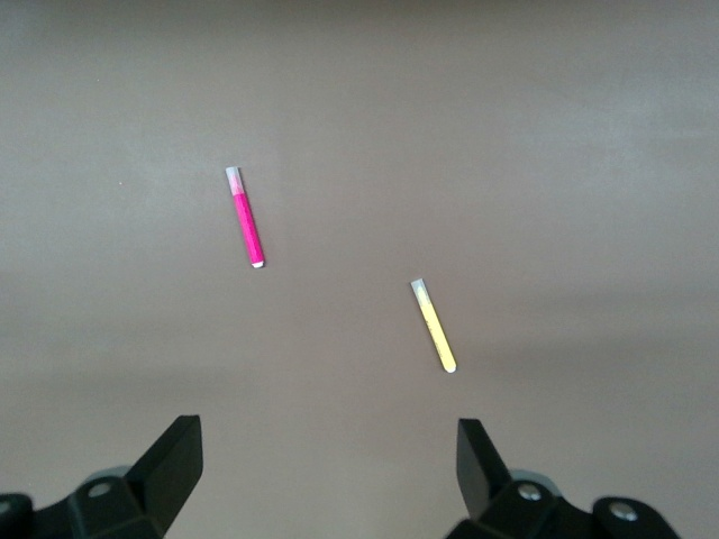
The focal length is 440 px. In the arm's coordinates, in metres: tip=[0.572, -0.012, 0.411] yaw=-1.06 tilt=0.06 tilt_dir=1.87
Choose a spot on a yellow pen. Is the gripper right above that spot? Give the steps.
Yellow pen: at (418, 285)
Going straight down, the gripper lands at: (369, 284)
Error right in the image ≈ 0.064 m
Error up in the image ≈ -0.003 m
Image right, in the arm's axes = (cos(yaw), sin(yaw)) = (cos(-1.06), sin(-1.06)) = (0.489, -0.872)
Image up, in the arm's axes = (-sin(yaw), cos(yaw)) = (0.872, 0.489)
Move = error right * image right + error up * image up = 0.064 * (0.489, -0.872) + (-0.003) * (0.872, 0.489) = (0.029, -0.057) m
Target = tip + move = (0.572, -0.012) + (0.029, -0.057) = (0.601, -0.069) m
Length of the move = sqrt(0.029^2 + (-0.057)^2) = 0.064 m
Lined up (within 0.02 m)? 0.064 >= 0.02, so no
